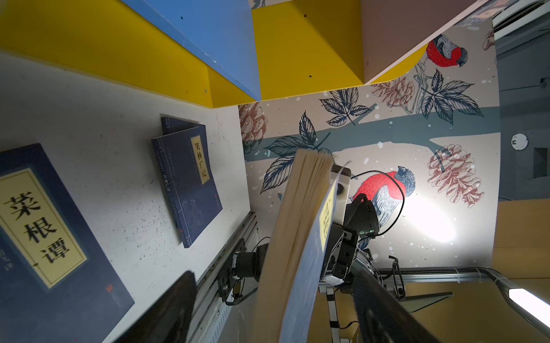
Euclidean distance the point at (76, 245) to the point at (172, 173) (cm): 14.9
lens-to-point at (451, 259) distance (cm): 77.9
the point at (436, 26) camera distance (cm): 21.8
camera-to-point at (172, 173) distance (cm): 31.5
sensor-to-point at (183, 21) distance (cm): 16.5
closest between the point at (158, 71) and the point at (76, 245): point at (76, 245)
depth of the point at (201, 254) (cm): 41.7
